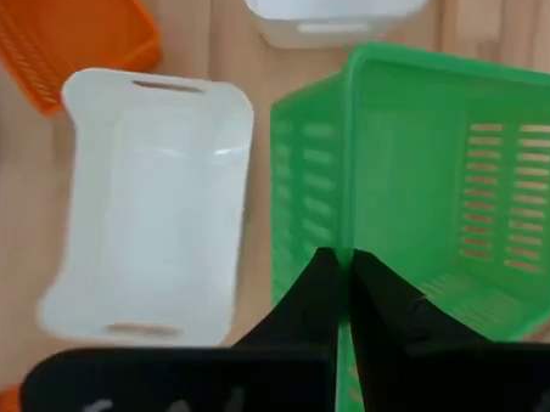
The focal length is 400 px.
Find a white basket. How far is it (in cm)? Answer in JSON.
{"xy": [142, 291], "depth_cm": 35.8}
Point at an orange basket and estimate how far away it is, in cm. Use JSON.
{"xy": [63, 23], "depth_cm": 35.5}
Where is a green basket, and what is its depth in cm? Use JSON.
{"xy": [426, 144], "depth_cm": 19.9}
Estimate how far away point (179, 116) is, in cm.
35.7
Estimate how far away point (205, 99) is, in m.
0.35
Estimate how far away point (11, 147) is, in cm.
35.6
